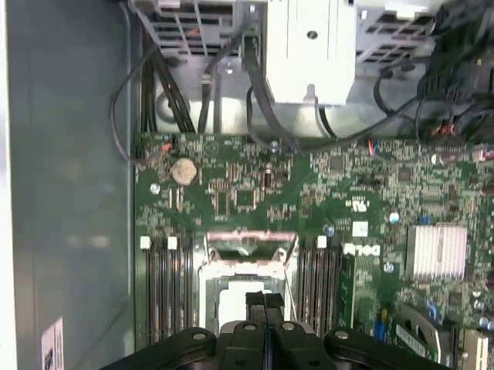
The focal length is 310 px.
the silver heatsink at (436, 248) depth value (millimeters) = 252
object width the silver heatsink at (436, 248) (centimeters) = 4.9
